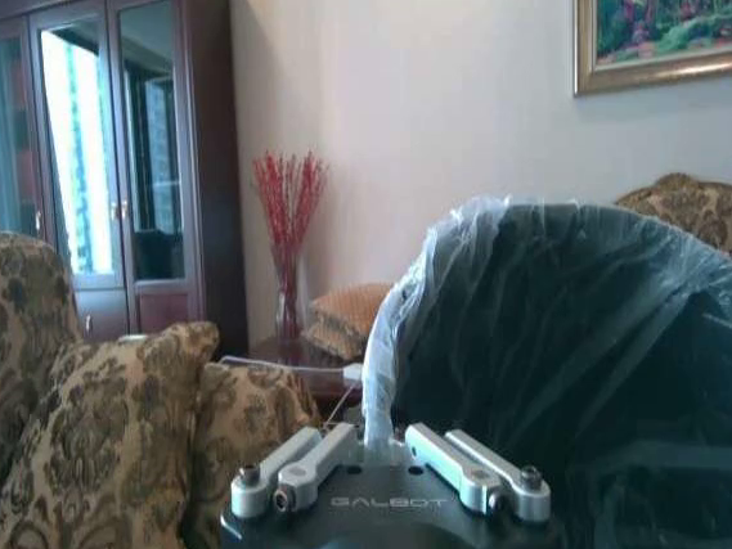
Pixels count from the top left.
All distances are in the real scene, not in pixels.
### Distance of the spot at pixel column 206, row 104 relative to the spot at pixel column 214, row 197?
~0.35 metres

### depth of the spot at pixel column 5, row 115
~2.34 metres

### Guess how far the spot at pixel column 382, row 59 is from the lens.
~2.19 metres

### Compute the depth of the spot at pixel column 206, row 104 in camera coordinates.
~2.10 metres

